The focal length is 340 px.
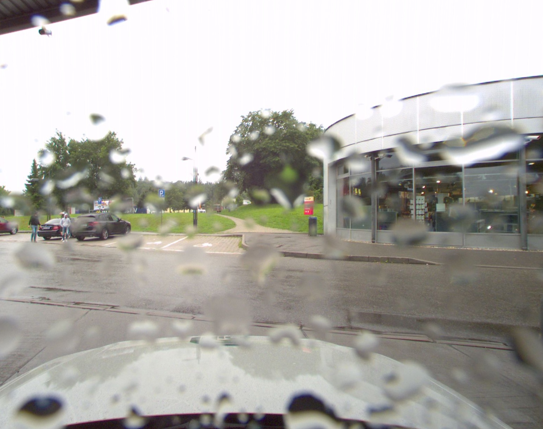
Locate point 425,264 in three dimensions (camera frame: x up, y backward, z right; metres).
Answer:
(-1.33, -10.07, 4.05)

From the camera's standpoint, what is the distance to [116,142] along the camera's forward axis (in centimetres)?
4762

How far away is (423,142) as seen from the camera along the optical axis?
13157 mm

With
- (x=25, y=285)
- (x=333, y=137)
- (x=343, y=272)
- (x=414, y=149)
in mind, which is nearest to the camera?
(x=25, y=285)

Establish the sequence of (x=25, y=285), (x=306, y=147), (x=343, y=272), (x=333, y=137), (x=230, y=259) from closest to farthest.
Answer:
(x=25, y=285) < (x=343, y=272) < (x=230, y=259) < (x=333, y=137) < (x=306, y=147)

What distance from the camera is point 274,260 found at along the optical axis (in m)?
10.3

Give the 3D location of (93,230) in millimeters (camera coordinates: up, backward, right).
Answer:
(-898, -18020, -10245)

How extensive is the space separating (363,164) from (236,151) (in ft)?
92.5

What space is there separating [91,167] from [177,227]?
3647 centimetres

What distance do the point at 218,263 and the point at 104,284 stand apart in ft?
11.7

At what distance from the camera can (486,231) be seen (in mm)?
13168

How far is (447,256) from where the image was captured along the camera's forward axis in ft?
35.6

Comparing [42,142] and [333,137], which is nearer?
[333,137]

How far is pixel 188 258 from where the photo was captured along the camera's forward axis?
35.9 ft

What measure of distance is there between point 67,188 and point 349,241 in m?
49.0

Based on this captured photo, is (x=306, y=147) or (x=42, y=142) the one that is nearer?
(x=306, y=147)

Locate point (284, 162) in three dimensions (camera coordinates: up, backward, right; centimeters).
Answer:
(678, -4510, 138)

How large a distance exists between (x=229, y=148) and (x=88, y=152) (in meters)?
22.3

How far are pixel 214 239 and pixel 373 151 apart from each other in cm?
883

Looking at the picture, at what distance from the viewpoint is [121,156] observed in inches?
2217

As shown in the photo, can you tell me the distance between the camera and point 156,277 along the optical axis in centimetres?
751

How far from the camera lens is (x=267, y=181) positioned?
4677 centimetres

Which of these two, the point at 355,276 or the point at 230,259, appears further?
the point at 230,259
